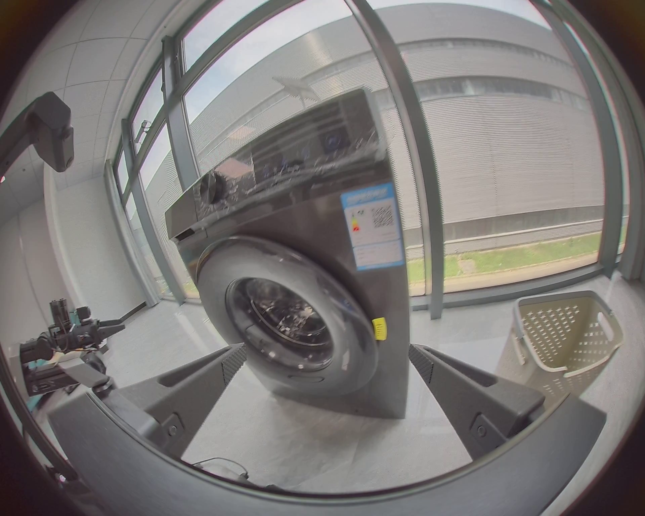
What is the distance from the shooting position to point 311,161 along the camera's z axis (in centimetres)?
20.2

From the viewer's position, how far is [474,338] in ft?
1.953

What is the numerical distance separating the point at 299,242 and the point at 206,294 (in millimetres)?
327

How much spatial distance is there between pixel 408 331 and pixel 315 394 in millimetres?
434

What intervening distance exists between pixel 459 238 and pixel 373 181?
31.14 inches

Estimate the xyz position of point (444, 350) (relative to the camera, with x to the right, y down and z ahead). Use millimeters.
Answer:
(536, 409, 622)

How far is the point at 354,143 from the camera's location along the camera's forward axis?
0.584 feet

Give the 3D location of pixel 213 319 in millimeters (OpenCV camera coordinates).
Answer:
(-319, 179, 441)

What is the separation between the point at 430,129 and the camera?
0.550m

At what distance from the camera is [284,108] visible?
74.7cm

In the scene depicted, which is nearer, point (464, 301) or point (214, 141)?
point (464, 301)

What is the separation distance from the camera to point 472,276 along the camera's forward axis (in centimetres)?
77.1

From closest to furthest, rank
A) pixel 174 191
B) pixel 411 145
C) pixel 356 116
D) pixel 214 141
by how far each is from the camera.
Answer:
pixel 356 116, pixel 411 145, pixel 214 141, pixel 174 191

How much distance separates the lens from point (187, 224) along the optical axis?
13.54 inches

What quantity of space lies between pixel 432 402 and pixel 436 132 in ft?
3.412

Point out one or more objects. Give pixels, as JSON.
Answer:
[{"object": "basket", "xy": [567, 338]}]

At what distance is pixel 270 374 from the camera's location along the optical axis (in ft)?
1.699

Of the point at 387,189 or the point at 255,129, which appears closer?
the point at 387,189
